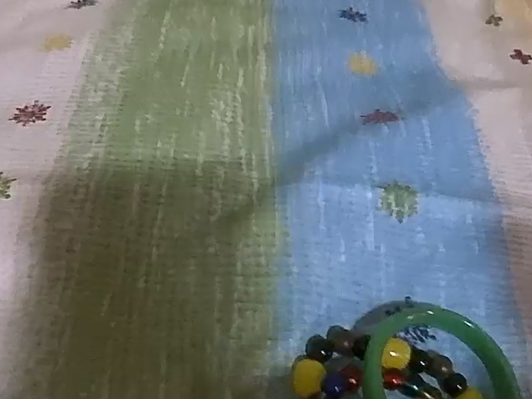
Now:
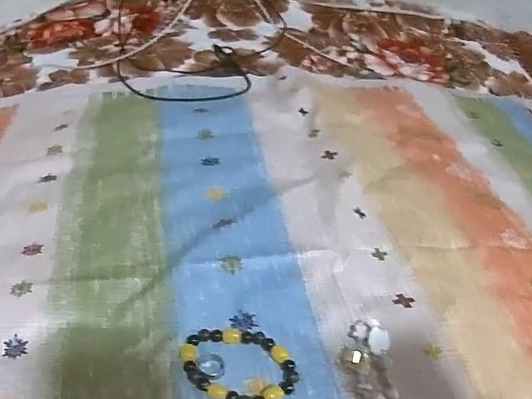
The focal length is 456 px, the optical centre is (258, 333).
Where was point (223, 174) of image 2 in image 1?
[374, 38]
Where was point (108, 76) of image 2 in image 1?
out of view
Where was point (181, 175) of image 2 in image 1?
[307, 25]
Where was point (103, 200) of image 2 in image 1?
[170, 41]
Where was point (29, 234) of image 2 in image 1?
[34, 87]
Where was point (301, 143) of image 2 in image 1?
[479, 28]
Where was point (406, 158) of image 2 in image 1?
out of view
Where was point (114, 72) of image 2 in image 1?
out of view
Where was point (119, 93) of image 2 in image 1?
out of view
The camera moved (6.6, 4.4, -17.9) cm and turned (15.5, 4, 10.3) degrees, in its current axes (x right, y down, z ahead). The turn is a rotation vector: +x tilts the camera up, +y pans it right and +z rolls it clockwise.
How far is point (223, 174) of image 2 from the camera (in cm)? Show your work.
Match in image 1: (374, 38)
Lens distortion: too large to triangulate
Depth by eye ≈ 47.4 cm
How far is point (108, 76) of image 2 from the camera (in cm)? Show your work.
Match in image 1: out of view, so can't triangulate
Depth by eye ≈ 61.8 cm
